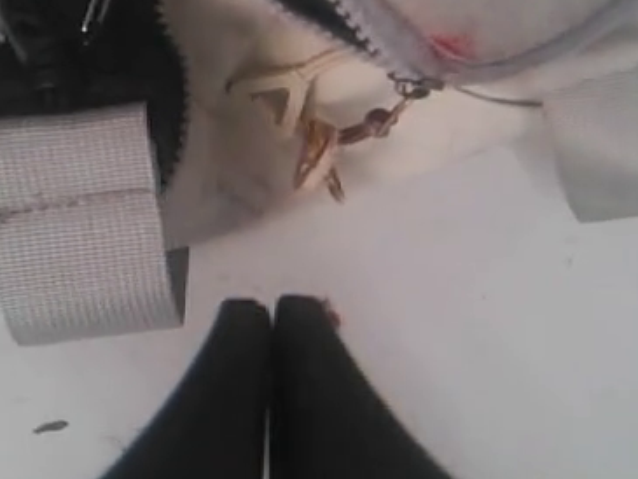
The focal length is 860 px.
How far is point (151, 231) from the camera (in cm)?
18.3
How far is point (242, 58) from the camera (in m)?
0.235
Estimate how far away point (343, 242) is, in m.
0.273
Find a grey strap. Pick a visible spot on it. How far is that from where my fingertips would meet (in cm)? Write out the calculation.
Where the fingertips would meet: at (274, 351), depth ≈ 12.0 cm
Grey strap: at (69, 179), depth ≈ 17.9 cm
Ahead = object depth - fingertip depth = 17.9 - 12.0 = 5.9 cm
Right of the fingertips ≈ -4.2 cm
Down from the fingertips ≈ -2.0 cm
Straight-line distance = √(ahead² + right² + down²) = √(5.9² + (-4.2)² + (-2.0)²) = 7.5 cm
